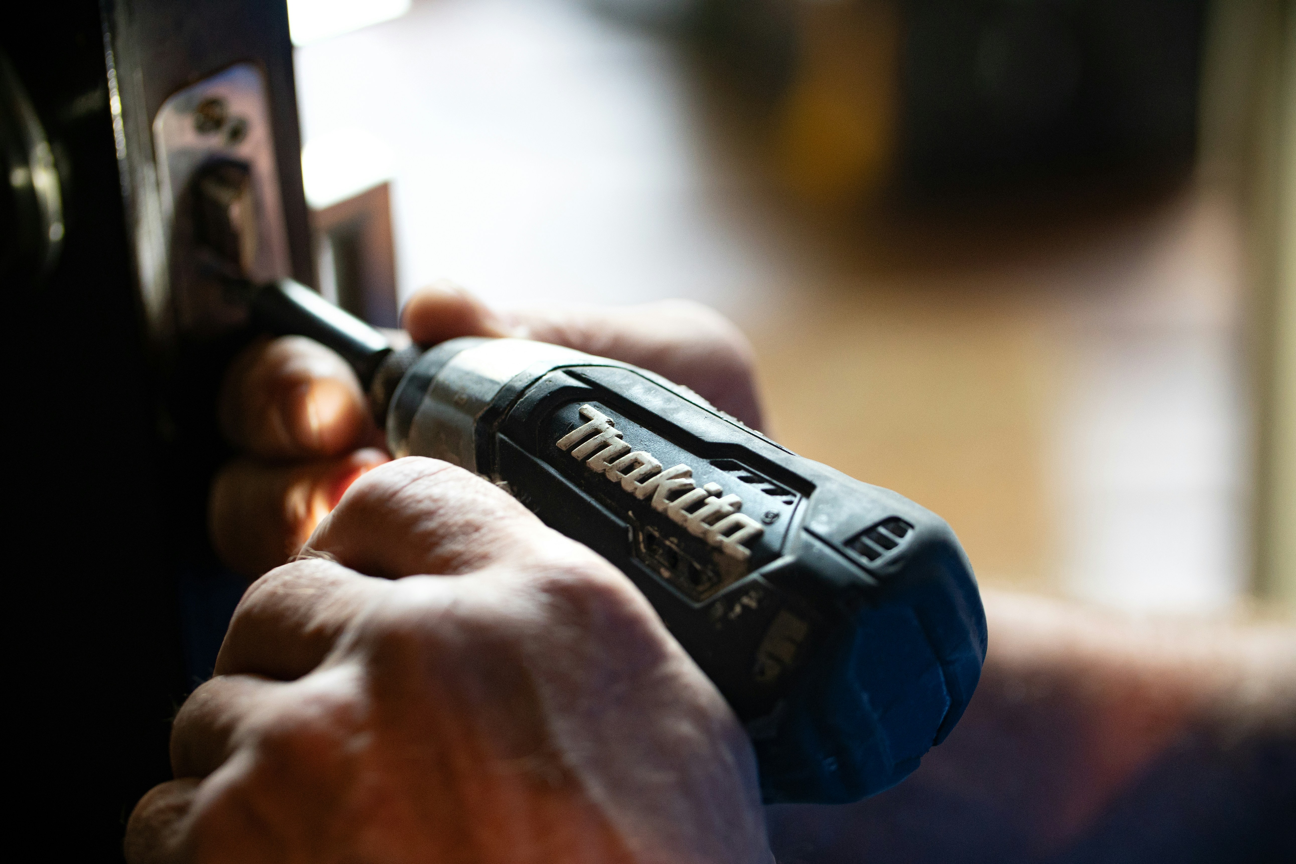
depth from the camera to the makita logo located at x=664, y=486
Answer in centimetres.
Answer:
20.6 cm.
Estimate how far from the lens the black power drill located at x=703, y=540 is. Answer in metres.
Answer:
0.195 m.
